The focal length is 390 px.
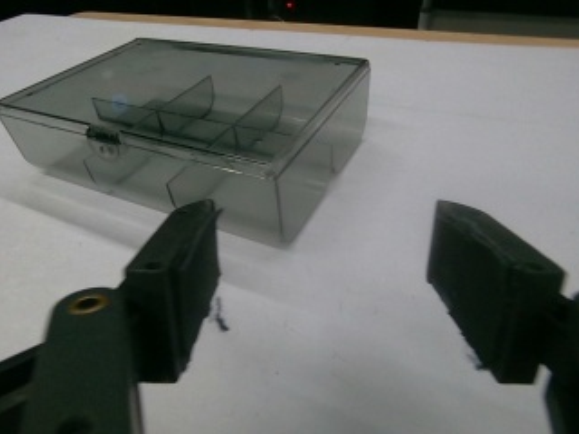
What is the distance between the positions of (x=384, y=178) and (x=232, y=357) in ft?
0.431

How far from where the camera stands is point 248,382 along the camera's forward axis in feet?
0.459

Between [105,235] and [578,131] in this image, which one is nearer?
[105,235]

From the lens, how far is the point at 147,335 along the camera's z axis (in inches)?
2.81

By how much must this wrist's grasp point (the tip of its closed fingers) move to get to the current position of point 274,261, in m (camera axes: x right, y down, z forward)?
(-0.017, 0.014, 0.070)

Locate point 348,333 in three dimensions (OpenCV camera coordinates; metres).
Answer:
(0.023, 0.045, 0.152)

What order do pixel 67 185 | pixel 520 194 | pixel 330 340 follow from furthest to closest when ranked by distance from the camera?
pixel 67 185
pixel 520 194
pixel 330 340

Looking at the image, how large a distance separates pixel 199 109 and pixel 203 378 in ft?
0.633

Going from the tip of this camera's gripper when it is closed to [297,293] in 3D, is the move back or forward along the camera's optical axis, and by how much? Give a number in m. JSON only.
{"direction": "forward", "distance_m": 0.055}

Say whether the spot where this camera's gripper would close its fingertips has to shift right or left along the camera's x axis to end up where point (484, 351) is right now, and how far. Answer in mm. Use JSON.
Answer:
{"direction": "right", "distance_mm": 29}

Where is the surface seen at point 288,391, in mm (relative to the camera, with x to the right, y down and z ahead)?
(0, 61, 137)

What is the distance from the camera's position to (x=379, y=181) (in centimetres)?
22.2

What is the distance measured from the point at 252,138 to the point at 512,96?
198 mm

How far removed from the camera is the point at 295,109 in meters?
0.258

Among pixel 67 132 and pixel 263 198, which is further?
pixel 67 132

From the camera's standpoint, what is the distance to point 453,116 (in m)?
0.272

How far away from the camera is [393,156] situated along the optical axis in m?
0.239

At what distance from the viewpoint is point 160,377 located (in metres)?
0.073

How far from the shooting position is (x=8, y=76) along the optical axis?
39.7 cm

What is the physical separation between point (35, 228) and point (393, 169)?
0.661 feet

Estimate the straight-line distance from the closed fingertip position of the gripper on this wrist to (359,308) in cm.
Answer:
6.0

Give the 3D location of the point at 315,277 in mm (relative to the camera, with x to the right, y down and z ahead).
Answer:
(12, 27, 173)

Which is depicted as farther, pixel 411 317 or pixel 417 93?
pixel 417 93

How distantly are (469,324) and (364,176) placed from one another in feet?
0.493

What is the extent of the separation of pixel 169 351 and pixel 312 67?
0.669ft

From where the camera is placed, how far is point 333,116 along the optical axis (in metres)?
0.196

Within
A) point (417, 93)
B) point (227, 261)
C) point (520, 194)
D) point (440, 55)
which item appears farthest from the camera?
point (440, 55)
